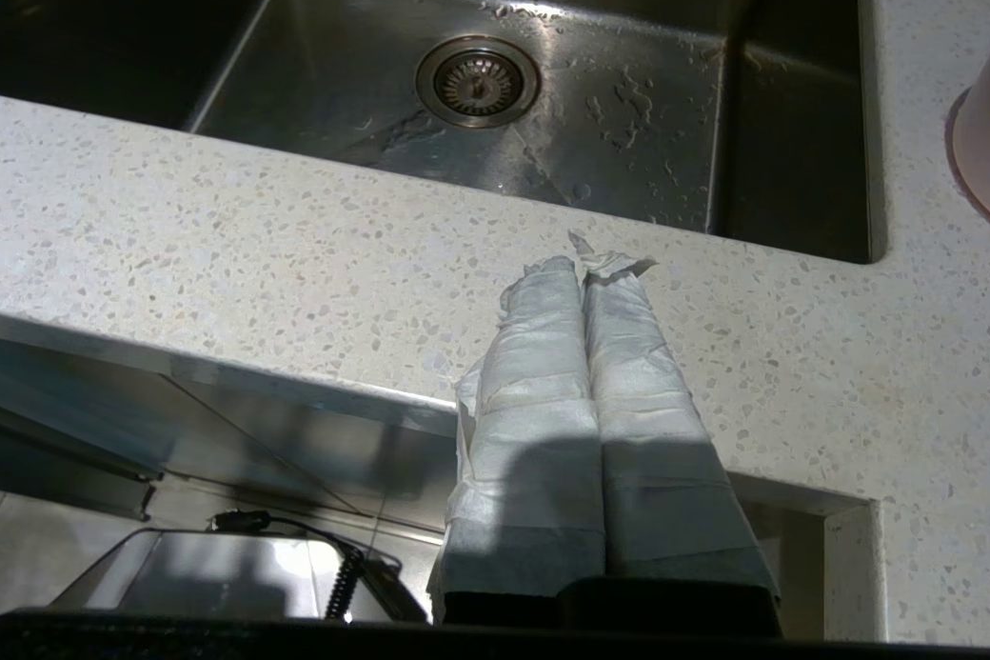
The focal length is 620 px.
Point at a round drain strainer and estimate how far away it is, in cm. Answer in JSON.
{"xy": [479, 82], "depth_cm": 60.2}
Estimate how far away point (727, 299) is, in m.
0.240
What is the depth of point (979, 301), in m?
0.244
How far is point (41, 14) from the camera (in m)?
0.414
